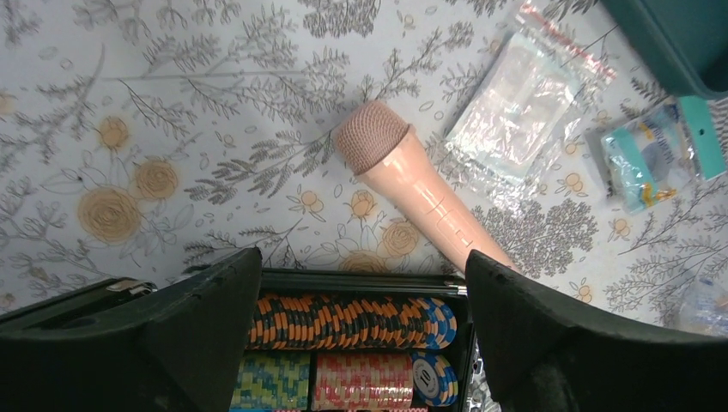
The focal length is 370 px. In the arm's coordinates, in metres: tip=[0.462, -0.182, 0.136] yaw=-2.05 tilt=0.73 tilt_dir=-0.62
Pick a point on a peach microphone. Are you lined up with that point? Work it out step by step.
Peach microphone: at (380, 148)
Spot straight below the gripper: (341, 210)
Offset right in the picture ≈ 0.020 m
Offset up in the picture ≈ 0.044 m
Picture right, in the arm's axes = (cos(yaw), sin(yaw)) = (cos(-2.05), sin(-2.05)) = (-0.461, -0.887)
Picture up, in the arm's axes = (-sin(yaw), cos(yaw)) = (0.887, -0.461)
Move = offset right × picture right + offset up × picture up = 0.020 × (-0.461, -0.887) + 0.044 × (0.887, -0.461) = (0.030, -0.038) m
Target = tip + move = (0.462, -0.182) + (0.030, -0.038) = (0.492, -0.220) m
Length of the move = √(0.030² + (-0.038)²) = 0.048 m
Lined up (within 0.02 m)? 0.048 ≥ 0.02, so no
